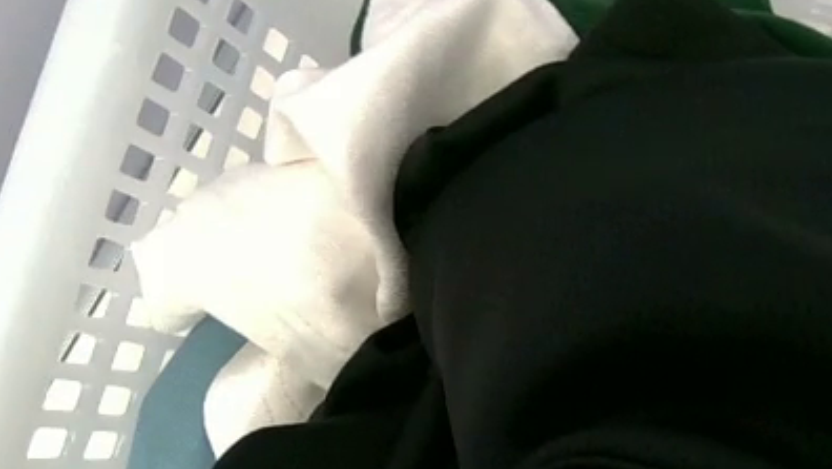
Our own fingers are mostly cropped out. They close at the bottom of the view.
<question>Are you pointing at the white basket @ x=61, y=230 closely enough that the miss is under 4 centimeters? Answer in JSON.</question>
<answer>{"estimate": false}</answer>
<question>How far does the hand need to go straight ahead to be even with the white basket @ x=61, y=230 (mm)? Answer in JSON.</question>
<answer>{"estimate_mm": 41}</answer>
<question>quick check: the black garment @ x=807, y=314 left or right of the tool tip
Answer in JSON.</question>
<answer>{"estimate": "right"}</answer>
